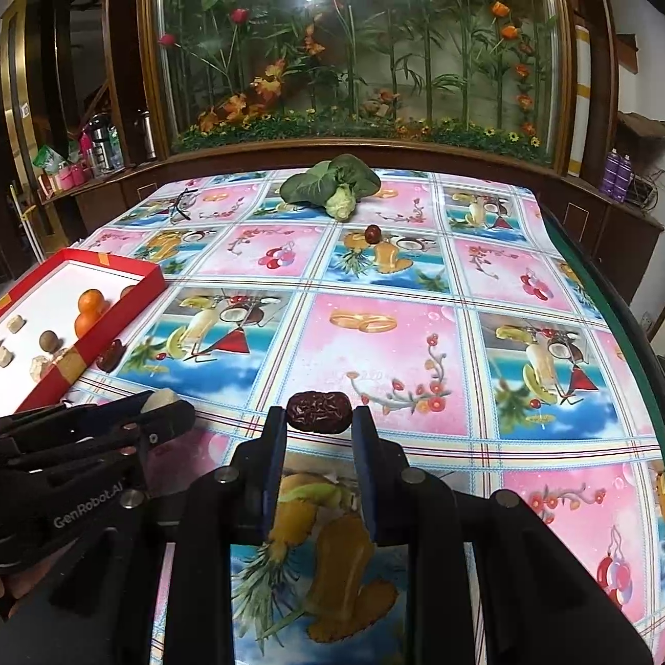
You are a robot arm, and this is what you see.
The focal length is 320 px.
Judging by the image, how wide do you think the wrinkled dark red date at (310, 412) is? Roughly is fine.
about 24 millimeters
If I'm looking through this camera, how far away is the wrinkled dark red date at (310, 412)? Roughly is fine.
about 109 millimeters
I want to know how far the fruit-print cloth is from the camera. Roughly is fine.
about 210 millimeters
